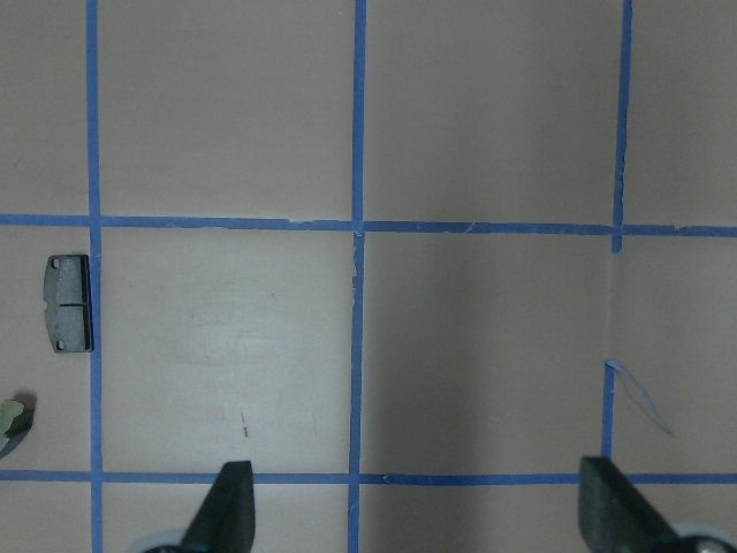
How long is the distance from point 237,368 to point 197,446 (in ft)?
0.275

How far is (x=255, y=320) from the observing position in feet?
1.622

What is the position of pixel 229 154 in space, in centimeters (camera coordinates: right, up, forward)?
(-13.1, 11.0, 48.4)

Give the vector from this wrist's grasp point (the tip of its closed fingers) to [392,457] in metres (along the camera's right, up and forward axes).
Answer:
(0.006, -0.115, 0.346)

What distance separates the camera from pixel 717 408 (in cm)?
51.3

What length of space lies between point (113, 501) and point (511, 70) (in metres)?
0.547

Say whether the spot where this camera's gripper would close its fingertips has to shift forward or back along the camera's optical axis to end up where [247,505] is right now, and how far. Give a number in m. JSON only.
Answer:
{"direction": "back", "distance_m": 0.021}

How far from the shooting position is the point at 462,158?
491 millimetres

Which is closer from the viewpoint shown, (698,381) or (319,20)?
(319,20)

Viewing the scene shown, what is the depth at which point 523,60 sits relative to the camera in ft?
1.598

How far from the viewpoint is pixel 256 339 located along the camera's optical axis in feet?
1.626

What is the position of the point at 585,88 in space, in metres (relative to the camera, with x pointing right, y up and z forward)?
(0.195, 0.173, 0.490)

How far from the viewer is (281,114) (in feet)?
1.587

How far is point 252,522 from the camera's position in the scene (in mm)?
146

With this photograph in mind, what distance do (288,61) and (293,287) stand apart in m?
0.205

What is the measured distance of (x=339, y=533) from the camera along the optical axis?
50.9cm

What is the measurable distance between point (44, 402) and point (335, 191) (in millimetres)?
334

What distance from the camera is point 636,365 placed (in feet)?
1.666

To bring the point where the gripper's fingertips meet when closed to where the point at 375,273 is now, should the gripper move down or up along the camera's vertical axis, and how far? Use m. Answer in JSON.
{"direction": "up", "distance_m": 0.060}

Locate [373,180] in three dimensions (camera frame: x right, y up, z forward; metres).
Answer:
(0.000, 0.088, 0.490)

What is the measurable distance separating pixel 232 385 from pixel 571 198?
361 mm

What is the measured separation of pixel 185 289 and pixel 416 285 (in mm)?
213

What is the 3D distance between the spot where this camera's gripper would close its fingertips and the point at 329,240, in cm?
34.8
